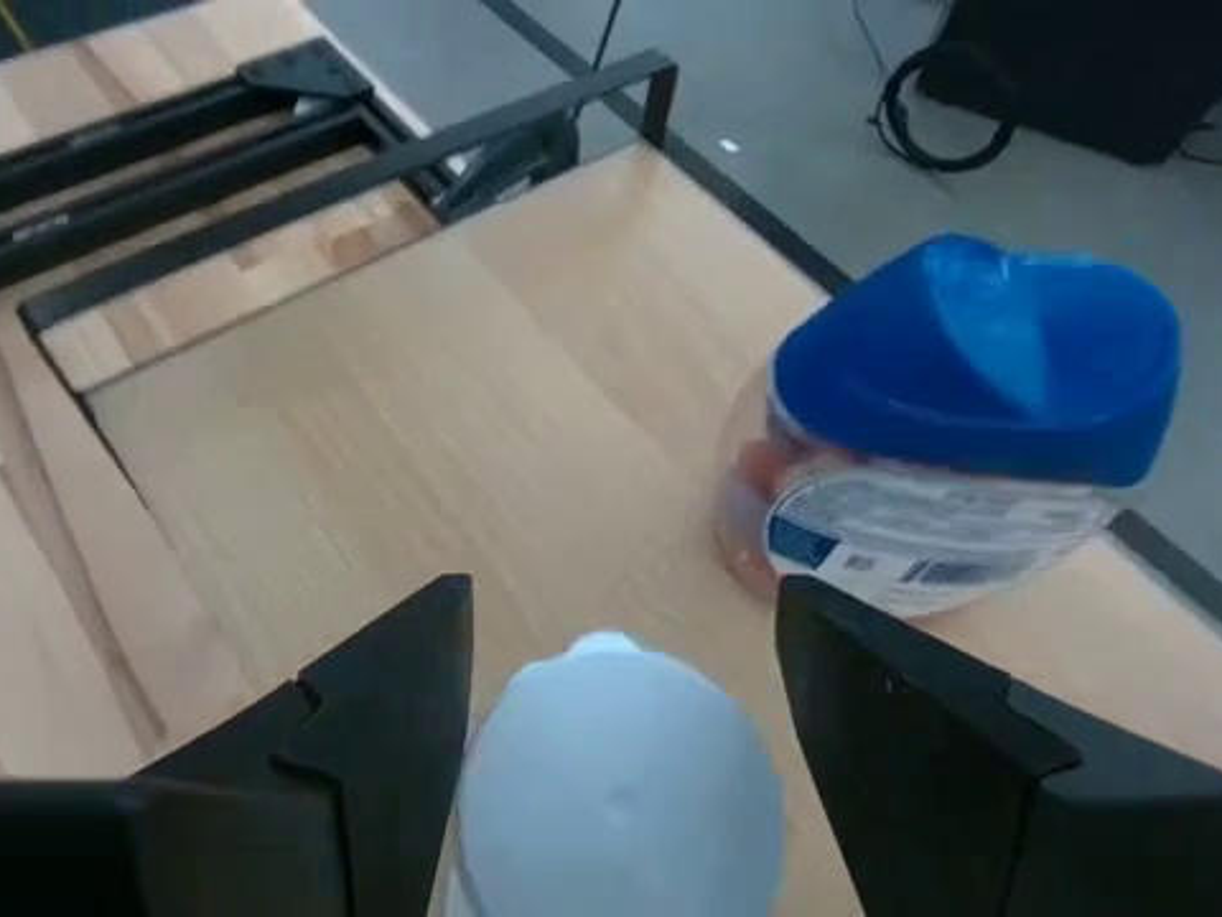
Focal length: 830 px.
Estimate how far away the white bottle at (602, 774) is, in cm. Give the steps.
Physical size: about 3.3 cm
Edges: (462, 774), (777, 774)
Size in the image = 777 - 462 = 315 px
Depth = focal length * physical size / size in the image = 830 * 3.3 / 315 = 8.7 cm
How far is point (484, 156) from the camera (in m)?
0.438
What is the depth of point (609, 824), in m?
0.083
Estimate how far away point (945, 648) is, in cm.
8.2
